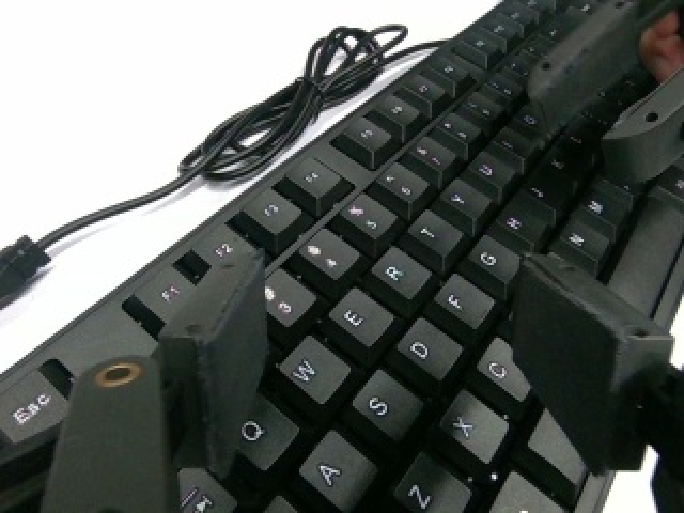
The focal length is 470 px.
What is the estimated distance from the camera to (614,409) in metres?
0.068

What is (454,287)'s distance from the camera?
0.132m

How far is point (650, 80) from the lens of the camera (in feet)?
0.687

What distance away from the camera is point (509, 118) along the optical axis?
0.613 feet

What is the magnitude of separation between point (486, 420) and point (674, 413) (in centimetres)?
5.6

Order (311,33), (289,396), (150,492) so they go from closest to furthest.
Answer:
1. (150,492)
2. (289,396)
3. (311,33)

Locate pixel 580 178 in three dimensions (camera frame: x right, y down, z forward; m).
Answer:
(0.086, -0.028, 0.166)

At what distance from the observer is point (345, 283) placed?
0.431 feet

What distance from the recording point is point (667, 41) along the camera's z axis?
14.9 centimetres

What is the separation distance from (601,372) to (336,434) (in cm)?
6.0

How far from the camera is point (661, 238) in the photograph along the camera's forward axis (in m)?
0.155

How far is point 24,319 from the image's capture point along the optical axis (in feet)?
0.442

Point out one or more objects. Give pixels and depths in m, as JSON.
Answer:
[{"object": "black keyboard", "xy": [432, 214], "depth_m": 0.146}]

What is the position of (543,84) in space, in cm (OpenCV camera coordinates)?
(6.4, -5.5, 14.6)

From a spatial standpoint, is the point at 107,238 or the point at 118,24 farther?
the point at 118,24

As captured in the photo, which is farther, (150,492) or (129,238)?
(129,238)

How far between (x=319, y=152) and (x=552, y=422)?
108mm

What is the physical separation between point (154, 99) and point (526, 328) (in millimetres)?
175
